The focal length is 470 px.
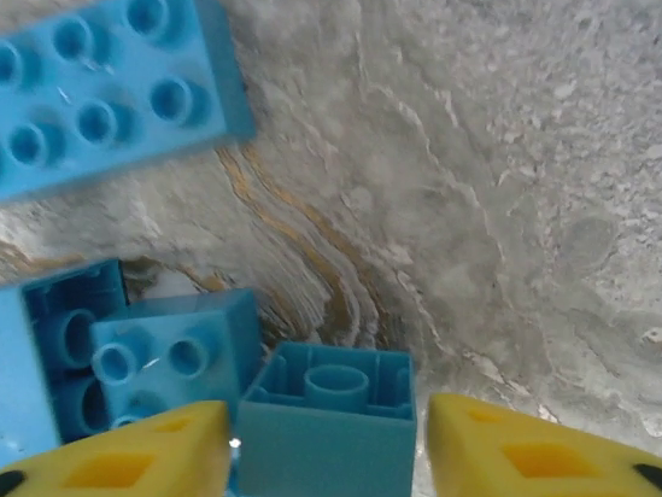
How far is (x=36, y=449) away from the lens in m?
0.093

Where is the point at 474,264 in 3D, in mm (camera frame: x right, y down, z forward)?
(32, 4, 106)

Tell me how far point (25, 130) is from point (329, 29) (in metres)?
0.067

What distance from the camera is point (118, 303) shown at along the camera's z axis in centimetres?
11.5

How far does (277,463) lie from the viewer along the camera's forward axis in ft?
0.271

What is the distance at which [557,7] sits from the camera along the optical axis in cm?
9.5

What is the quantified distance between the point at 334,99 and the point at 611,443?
0.082 meters

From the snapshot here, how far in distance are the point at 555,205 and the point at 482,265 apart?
0.020m

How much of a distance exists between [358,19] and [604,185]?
63 mm

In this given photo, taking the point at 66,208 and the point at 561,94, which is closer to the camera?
the point at 561,94

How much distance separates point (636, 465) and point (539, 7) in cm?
8.4

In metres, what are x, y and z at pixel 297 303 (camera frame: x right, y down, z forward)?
(-0.008, 0.013, 0.113)

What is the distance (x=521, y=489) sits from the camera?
59 mm

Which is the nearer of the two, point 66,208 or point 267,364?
point 267,364

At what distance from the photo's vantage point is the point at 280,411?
0.082 m

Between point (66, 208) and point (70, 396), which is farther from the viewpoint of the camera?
point (66, 208)

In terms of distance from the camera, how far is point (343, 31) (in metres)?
0.102

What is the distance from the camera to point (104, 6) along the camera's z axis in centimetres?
8.9

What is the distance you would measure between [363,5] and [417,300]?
66 millimetres

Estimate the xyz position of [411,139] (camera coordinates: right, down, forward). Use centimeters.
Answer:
(1.8, -2.4, 10.3)

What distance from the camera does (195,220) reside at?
0.114 m
